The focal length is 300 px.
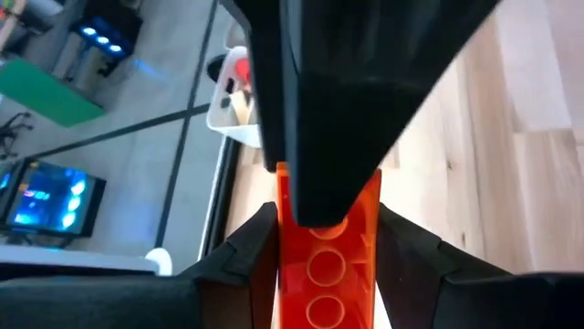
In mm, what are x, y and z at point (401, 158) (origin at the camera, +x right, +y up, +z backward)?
(123, 10, -340)

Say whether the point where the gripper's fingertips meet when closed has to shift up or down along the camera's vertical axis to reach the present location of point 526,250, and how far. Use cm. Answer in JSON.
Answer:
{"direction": "down", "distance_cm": 5.3}

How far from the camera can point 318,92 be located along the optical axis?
2.08 inches

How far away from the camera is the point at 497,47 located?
1.074ft

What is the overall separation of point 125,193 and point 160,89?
91.6cm

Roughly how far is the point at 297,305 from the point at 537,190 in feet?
0.917

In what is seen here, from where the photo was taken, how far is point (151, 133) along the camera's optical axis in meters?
2.311

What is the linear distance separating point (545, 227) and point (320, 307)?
0.263 meters

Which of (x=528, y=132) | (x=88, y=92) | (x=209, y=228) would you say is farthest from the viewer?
(x=88, y=92)

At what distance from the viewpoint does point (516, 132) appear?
289 millimetres

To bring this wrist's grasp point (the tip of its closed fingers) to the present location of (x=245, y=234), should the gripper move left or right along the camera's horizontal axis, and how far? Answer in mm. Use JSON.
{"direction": "left", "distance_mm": 23}

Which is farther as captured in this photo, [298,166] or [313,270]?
[313,270]

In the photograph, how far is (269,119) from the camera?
10.9cm

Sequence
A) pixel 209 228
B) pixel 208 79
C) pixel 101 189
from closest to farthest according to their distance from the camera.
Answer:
pixel 209 228 < pixel 208 79 < pixel 101 189

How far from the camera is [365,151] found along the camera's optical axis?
6.2cm

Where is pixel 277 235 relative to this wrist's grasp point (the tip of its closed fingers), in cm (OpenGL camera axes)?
(-1.5, -0.1, 2.1)

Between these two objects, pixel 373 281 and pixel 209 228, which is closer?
pixel 373 281

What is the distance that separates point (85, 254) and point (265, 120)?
171.2 centimetres

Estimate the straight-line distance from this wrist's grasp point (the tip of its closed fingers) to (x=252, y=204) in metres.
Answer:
0.329

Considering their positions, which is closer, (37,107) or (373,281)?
(373,281)

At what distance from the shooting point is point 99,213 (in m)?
2.296

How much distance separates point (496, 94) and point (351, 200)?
32.4 cm

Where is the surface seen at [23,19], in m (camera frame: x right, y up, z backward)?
(-2.595, 1.412, -2.804)

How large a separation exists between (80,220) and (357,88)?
8.964ft

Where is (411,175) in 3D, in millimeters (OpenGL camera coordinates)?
(130, -9, -327)

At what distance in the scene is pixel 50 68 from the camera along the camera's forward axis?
106.06 inches

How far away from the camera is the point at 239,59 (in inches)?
17.51
